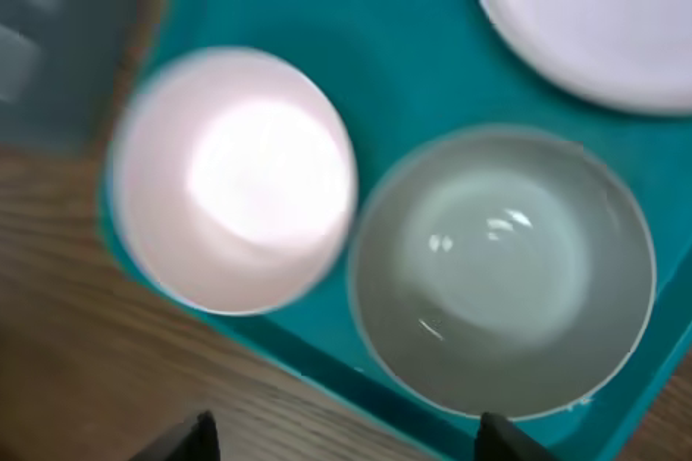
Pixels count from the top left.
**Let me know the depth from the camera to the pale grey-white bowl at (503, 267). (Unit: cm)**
Roughly 23.3cm.

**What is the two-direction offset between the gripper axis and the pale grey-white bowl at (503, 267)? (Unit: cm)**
7.7cm right and 2.8cm down.

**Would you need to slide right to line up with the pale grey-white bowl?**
yes

